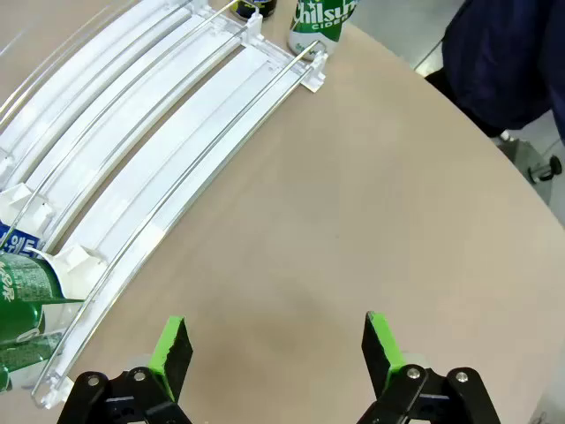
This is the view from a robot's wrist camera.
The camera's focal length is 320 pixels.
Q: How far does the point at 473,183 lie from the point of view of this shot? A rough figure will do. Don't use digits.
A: Three hundred eight millimetres.
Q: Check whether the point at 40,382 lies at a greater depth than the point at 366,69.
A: No.
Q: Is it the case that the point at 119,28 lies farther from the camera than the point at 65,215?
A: Yes.
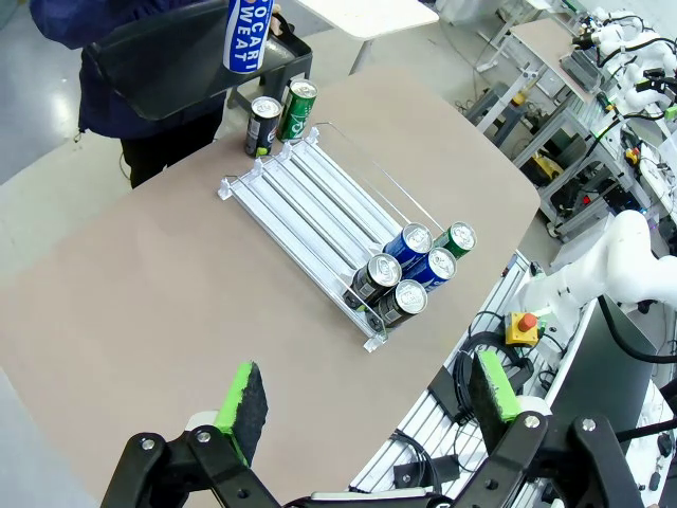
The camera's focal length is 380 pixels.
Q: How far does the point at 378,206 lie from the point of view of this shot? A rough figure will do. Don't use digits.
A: Seven hundred forty-five millimetres.
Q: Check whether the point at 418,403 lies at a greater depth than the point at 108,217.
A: Yes.
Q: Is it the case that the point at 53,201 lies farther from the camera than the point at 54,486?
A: Yes.
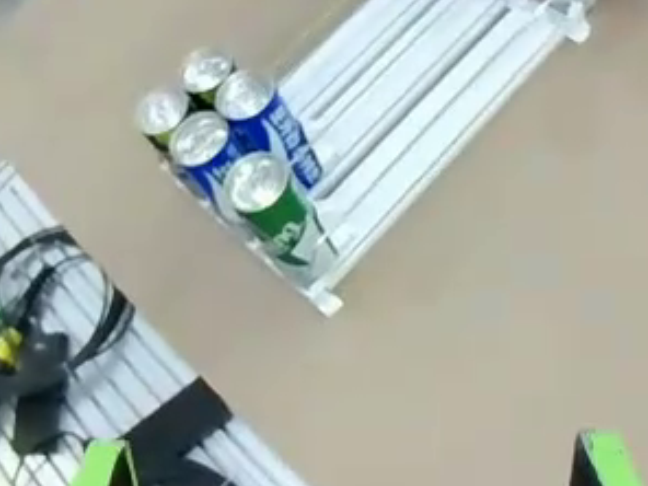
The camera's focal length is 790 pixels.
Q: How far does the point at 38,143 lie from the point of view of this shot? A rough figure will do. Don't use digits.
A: Nine hundred fifteen millimetres.
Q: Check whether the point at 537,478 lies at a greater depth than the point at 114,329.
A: No.
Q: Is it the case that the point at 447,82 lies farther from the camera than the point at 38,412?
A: No.
